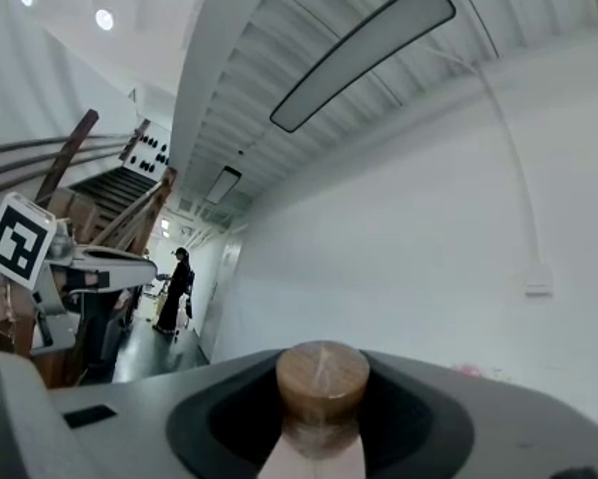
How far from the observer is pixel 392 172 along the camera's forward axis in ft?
3.79

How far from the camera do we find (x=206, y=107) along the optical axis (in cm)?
177.5

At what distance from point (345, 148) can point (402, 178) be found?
30.37 inches

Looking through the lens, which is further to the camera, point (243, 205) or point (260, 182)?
point (243, 205)

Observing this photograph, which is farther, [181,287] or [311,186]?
[181,287]

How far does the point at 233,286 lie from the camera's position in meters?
2.89

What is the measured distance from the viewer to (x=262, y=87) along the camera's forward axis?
1.48 metres

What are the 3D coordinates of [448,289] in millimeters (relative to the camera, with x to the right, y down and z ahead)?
(566, 191, 693)

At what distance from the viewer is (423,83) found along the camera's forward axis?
3.503 feet

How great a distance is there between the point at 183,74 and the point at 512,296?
7.175 feet

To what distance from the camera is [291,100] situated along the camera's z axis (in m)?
1.15

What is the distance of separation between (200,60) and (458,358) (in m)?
2.08

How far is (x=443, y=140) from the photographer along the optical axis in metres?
0.91

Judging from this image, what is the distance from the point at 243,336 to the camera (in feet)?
6.86

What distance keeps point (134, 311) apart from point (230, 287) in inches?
96.25

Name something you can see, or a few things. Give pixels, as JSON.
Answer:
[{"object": "round brown stopper", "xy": [324, 383]}]

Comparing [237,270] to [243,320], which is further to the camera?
[237,270]

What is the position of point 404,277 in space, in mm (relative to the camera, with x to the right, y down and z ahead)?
(468, 173, 879)
